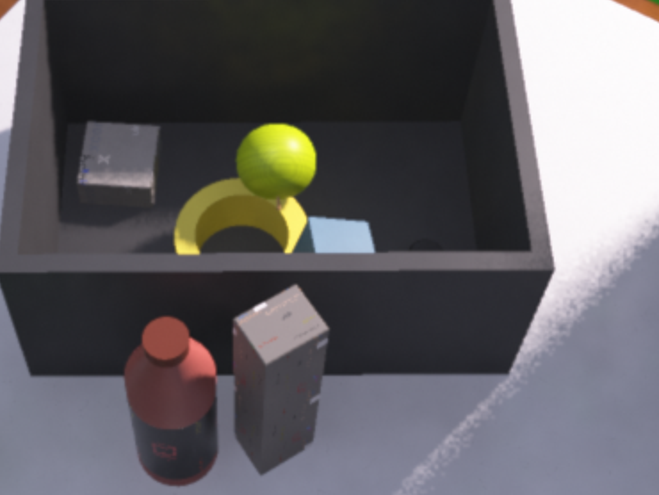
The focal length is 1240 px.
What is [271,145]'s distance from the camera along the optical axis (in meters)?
0.965

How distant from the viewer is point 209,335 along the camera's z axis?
36.42 inches

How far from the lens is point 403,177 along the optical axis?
3.580ft

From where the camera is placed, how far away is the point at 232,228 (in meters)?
1.054

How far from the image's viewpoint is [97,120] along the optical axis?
1096mm

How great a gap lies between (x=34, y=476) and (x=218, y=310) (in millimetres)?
198

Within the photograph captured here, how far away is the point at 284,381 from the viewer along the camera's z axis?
2.686 feet

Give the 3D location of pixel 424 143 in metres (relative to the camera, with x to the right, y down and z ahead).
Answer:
(0.084, -0.092, 1.111)

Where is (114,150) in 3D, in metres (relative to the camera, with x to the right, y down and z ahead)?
(-0.183, -0.083, 1.048)

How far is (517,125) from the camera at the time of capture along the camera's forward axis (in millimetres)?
919

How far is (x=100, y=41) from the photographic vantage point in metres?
1.004

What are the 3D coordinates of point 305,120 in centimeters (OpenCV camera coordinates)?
(-2.2, -11.4, 111.2)

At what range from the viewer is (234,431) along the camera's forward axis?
95.4 cm
